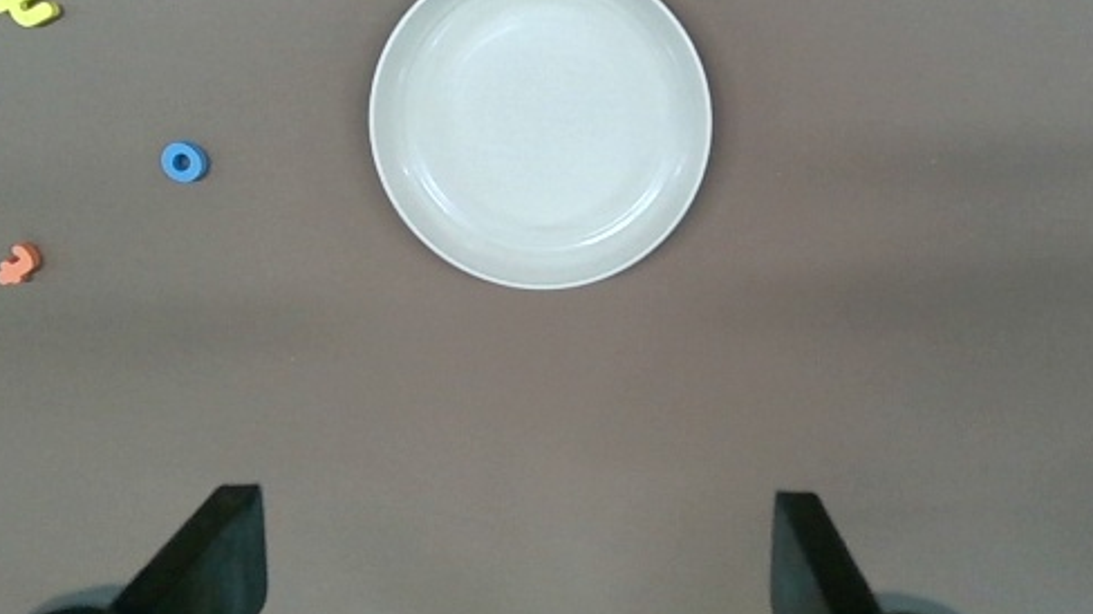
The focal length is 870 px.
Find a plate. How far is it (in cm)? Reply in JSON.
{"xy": [540, 106], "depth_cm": 51.9}
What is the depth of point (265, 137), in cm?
53.4
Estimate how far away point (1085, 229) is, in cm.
53.2
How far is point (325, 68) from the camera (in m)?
0.521
